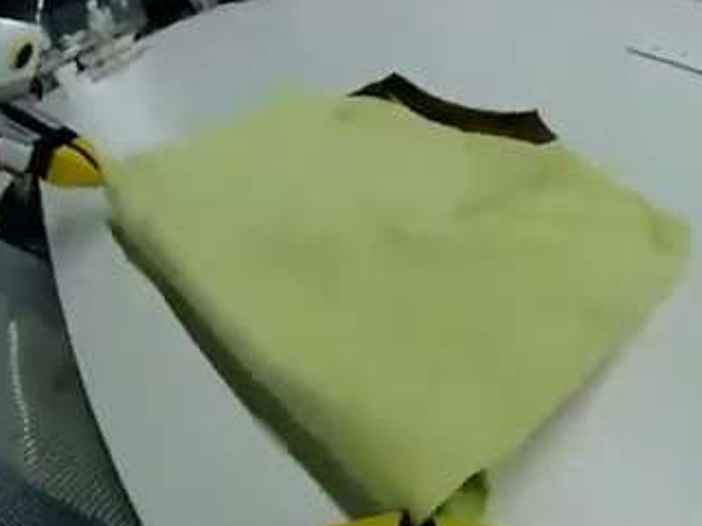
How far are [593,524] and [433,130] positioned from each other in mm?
254

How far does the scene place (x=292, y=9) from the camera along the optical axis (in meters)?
0.945

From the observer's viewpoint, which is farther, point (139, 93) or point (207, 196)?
point (139, 93)

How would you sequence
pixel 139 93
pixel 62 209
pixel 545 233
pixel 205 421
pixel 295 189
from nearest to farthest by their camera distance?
1. pixel 205 421
2. pixel 545 233
3. pixel 295 189
4. pixel 62 209
5. pixel 139 93

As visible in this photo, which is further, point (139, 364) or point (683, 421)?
point (139, 364)

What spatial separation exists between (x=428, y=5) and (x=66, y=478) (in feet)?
2.595

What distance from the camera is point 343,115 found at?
343mm

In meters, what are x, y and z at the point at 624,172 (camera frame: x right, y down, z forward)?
(0.161, -0.059, 0.242)

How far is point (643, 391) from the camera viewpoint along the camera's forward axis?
0.458ft

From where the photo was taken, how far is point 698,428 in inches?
4.77

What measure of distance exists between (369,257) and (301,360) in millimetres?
60

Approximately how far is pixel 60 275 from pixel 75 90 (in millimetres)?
1036

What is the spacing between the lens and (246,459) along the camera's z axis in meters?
0.160

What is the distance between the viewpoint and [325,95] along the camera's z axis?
38.8cm

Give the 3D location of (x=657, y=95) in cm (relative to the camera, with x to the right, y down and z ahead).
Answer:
(25.5, -15.5, 31.9)

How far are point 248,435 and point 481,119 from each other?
234 mm

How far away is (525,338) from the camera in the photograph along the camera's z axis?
16.0 centimetres

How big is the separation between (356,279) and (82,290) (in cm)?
19.9

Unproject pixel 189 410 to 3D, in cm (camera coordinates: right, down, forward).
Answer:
(-7.0, 6.1, 18.3)

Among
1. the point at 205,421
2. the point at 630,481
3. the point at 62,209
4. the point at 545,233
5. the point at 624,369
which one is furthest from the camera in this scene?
the point at 62,209

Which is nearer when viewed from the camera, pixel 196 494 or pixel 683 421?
pixel 683 421

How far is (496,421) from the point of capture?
0.134 metres

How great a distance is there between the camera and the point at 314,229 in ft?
0.783
